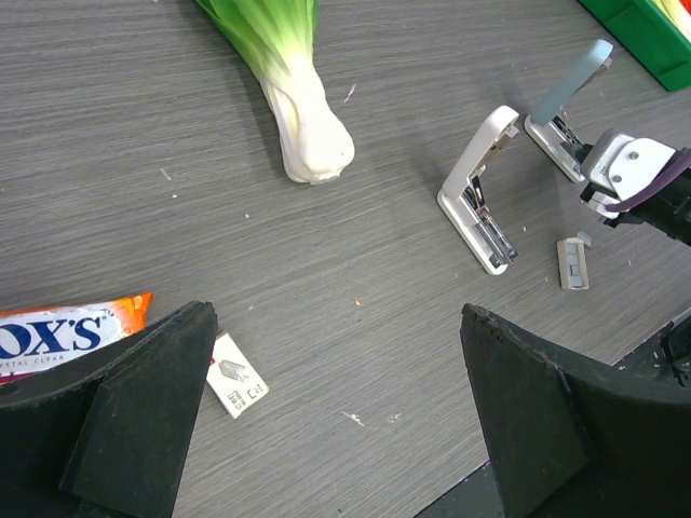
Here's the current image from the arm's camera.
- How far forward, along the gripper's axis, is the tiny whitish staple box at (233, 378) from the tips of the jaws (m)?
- about 0.048 metres
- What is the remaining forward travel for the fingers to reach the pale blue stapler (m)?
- about 0.338 metres
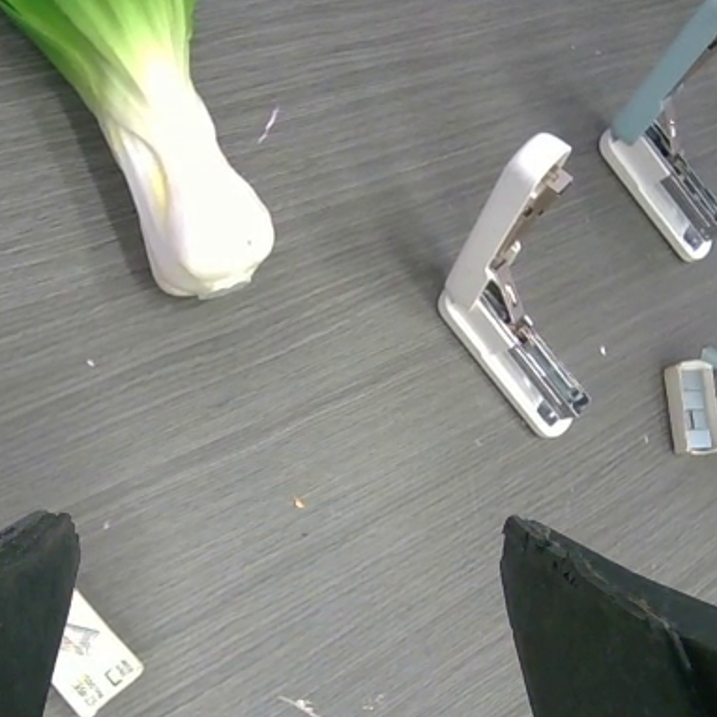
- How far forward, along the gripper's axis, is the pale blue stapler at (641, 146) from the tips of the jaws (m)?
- about 0.349 metres
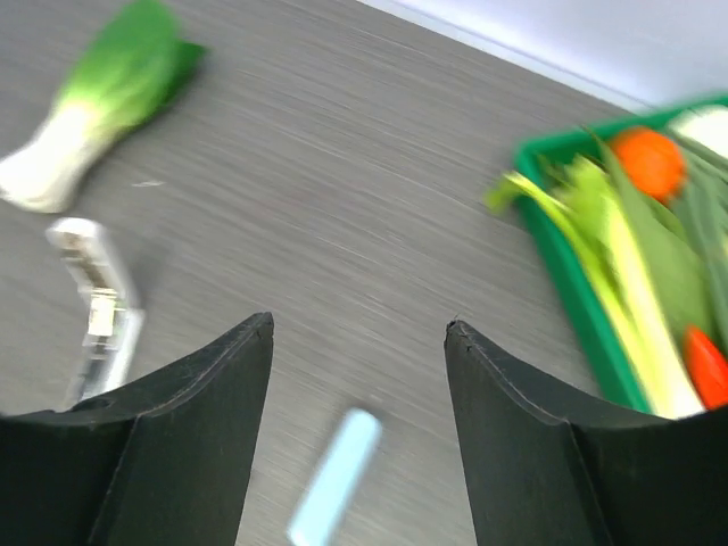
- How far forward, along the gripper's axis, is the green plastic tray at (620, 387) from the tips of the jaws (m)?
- about 0.072 metres
